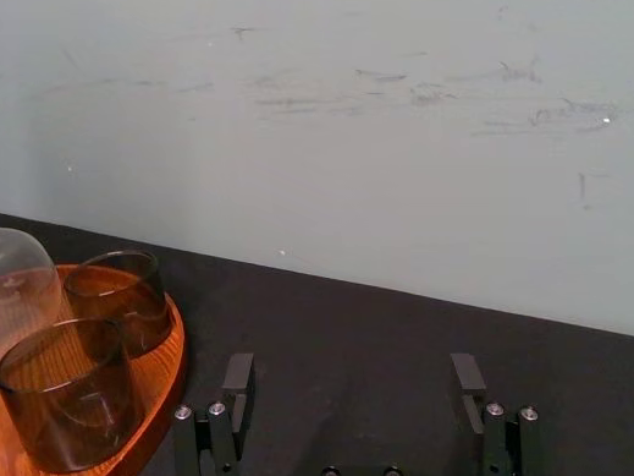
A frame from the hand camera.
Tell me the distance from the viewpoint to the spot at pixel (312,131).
41.2 centimeters
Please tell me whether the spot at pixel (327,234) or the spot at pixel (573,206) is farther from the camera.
the spot at pixel (327,234)
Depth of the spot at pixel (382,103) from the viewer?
37.2 centimeters
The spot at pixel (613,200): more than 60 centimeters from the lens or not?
no
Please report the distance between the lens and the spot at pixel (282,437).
28.9 centimeters
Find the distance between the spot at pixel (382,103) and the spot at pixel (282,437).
24.9 centimeters
